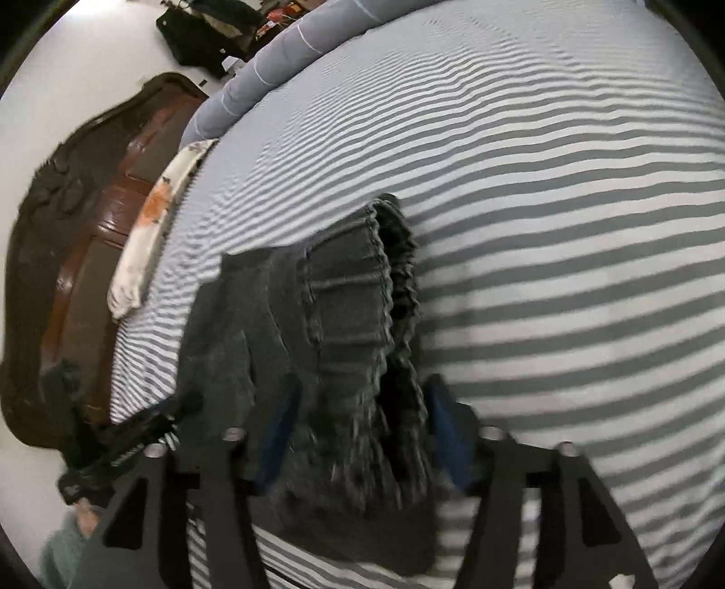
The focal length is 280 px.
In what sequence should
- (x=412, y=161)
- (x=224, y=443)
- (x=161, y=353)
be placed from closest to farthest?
(x=224, y=443) → (x=412, y=161) → (x=161, y=353)

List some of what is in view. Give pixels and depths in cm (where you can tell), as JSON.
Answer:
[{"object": "pants", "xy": [236, 344], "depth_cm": 19.5}, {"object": "ribbed elastic waistband", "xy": [349, 308], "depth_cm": 11.9}, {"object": "brown wooden headboard", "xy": [76, 236]}]

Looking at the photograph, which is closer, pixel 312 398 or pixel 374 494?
pixel 374 494

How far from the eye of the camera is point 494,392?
0.11m

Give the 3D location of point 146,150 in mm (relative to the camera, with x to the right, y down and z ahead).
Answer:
(-1086, -798, 930)

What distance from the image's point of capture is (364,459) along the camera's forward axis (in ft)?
0.29

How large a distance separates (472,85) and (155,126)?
1.65 meters

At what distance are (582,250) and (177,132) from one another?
1718mm

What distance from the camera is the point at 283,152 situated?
0.34 meters

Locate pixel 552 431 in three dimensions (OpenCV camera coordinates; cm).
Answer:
(8.1, 5.2, 9.0)

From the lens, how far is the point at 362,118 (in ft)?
0.83

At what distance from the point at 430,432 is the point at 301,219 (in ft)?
0.69

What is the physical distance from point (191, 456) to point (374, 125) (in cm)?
28.9

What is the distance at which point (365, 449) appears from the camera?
0.09 metres

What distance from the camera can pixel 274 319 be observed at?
0.529 ft

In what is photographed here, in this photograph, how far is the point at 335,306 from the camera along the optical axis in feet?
0.41

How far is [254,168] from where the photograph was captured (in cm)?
37.8

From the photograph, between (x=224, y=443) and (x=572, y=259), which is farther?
(x=572, y=259)
